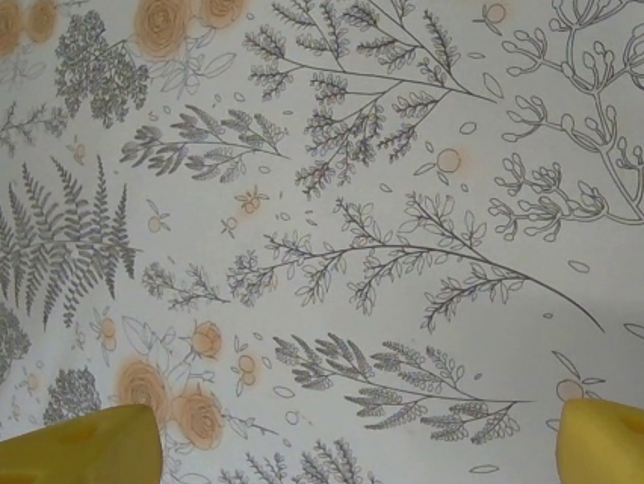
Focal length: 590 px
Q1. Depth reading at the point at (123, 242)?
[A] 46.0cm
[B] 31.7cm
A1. [B] 31.7cm

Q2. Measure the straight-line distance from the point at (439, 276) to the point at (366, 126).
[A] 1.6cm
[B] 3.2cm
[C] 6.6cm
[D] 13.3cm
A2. [C] 6.6cm

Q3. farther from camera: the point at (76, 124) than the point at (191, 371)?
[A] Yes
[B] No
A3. [A] Yes

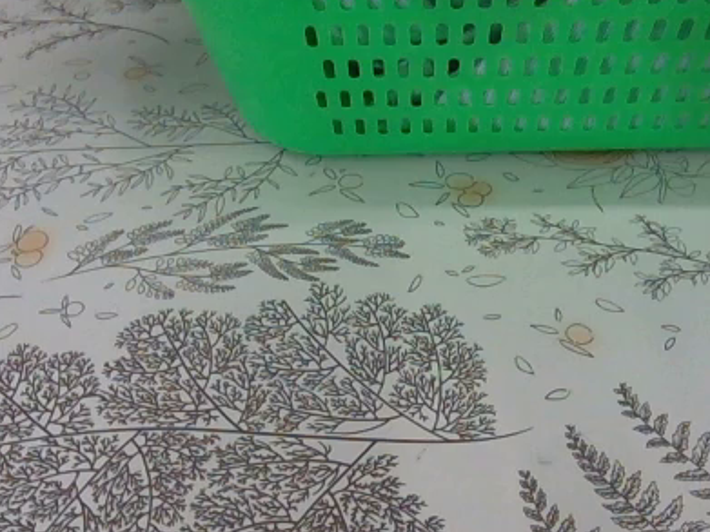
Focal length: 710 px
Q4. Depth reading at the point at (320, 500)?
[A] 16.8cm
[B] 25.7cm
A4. [A] 16.8cm

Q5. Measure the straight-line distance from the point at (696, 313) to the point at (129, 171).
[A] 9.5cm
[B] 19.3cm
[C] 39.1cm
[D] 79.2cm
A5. [B] 19.3cm

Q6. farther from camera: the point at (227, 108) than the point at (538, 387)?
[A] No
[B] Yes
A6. [B] Yes

